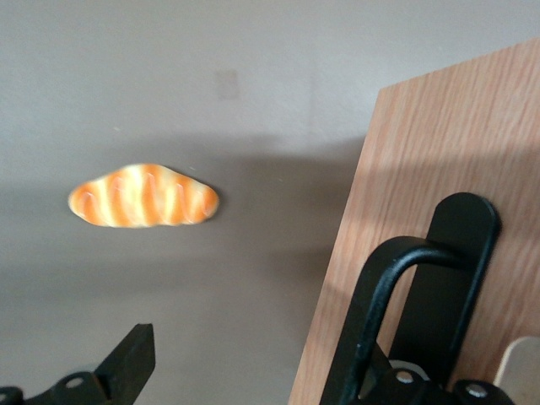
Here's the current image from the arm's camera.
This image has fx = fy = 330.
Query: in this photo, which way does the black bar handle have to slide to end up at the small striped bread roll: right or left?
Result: Left.
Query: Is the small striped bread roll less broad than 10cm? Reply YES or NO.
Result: YES.
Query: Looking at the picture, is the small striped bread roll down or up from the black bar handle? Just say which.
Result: Up.
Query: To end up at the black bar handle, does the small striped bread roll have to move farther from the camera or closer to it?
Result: Closer.
